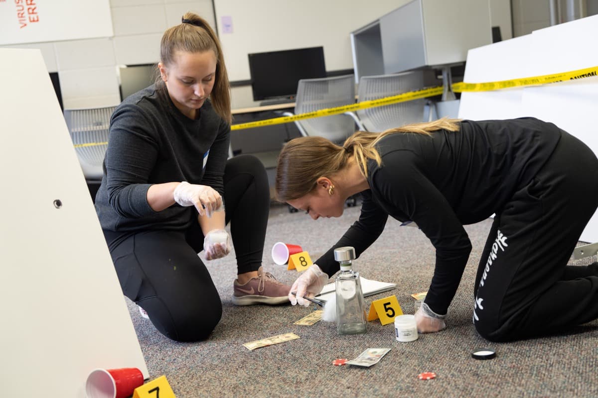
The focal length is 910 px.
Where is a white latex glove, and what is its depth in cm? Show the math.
Position in the image: (198, 197)
Edges: (174, 190), (222, 206)
Apparent size = sqrt((222 - 174)^2 + (206 - 190)^2) = 51 px
True size ≈ 14.8 cm
Depth = focal length * true size / apparent size = 910 * 14.8 / 51 = 264.1 cm
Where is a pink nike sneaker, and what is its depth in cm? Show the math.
Position in the image: (260, 290)
Edges: (232, 293), (290, 289)
Apparent size = sqrt((290 - 232)^2 + (293 - 289)^2) = 58 px
True size ≈ 20.9 cm
Depth = focal length * true size / apparent size = 910 * 20.9 / 58 = 327.9 cm
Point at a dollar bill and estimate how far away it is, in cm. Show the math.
Position in the image: (271, 341)
Edges: (245, 346), (298, 336)
Apparent size = sqrt((298 - 245)^2 + (346 - 336)^2) = 54 px
True size ≈ 17.1 cm
Depth = focal length * true size / apparent size = 910 * 17.1 / 54 = 288.2 cm
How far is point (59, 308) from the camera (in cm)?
248.2
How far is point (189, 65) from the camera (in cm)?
293.9
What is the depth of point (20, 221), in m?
2.434
